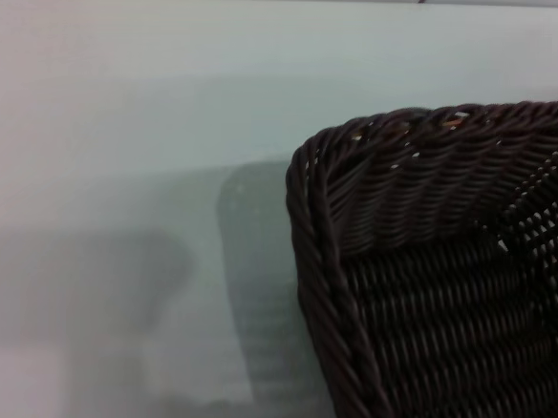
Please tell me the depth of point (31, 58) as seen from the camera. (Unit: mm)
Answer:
333mm.
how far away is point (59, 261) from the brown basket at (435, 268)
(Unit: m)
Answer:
0.208m.
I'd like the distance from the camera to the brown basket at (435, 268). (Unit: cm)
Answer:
34.4cm.
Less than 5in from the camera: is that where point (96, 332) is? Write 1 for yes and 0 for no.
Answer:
0
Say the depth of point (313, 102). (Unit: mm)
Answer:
380mm.
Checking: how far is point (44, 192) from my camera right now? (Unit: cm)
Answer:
29.9cm.
